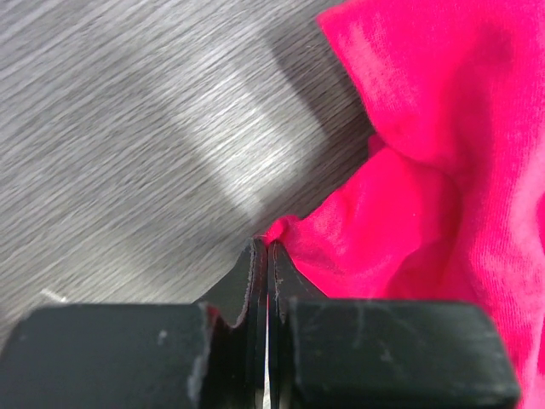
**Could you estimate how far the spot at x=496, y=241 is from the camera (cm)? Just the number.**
10.1

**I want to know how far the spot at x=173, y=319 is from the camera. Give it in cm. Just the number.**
3.3

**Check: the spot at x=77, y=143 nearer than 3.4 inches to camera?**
no

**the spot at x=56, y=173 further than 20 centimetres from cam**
no

